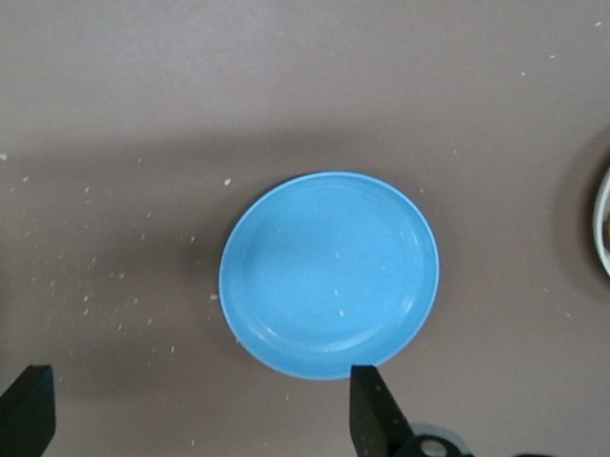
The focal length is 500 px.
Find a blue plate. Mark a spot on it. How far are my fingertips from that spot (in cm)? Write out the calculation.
Where the fingertips would meet: at (204, 375), depth ≈ 16.4 cm
Blue plate: at (330, 261), depth ≈ 46.2 cm
Ahead = object depth - fingertip depth = 46.2 - 16.4 = 29.8 cm
Right of the fingertips ≈ 9.7 cm
Down from the fingertips ≈ 0.7 cm
Total distance = √(ahead² + right² + down²) = √(29.8² + 9.7² + 0.7²) = 31.3 cm
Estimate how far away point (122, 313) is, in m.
0.472
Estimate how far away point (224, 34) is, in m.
0.423
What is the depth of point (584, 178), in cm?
46.5
